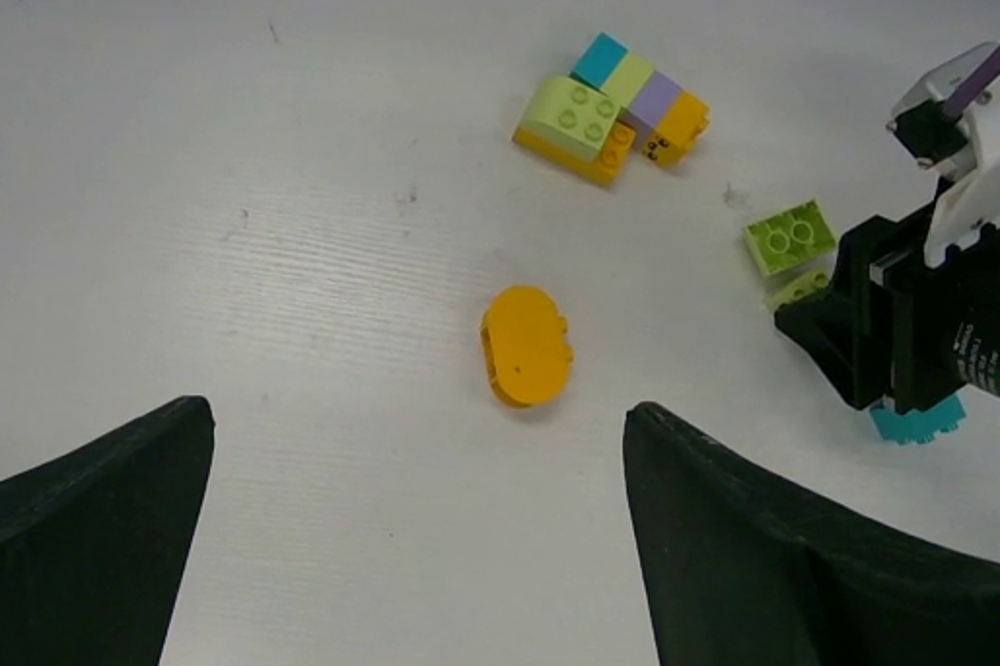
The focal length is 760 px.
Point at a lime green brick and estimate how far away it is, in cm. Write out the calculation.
Position in the image: (790, 238)
Edge pixels: (779, 214), (800, 263)
Span in the image = sqrt((800 - 779)^2 + (263 - 214)^2) = 53 px
True span ≈ 3.0 cm
Depth = focal length * true span / span in the image = 760 * 3.0 / 53 = 43.0 cm
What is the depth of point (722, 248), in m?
0.45
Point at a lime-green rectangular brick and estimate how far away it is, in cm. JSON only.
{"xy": [800, 287], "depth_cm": 43.0}
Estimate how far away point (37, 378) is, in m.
0.41
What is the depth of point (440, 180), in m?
0.44
